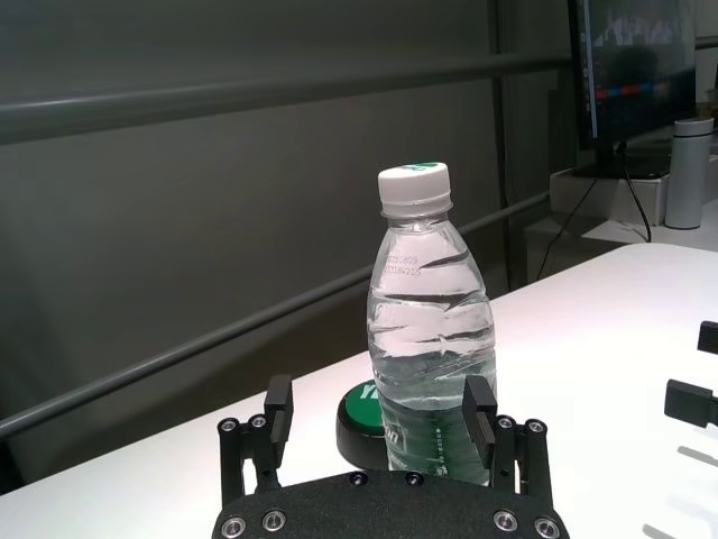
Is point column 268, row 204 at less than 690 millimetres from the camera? No
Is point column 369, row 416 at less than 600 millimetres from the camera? Yes
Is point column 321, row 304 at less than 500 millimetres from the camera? No
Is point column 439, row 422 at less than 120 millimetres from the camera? No
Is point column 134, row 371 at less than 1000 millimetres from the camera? Yes
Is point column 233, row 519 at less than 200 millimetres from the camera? Yes
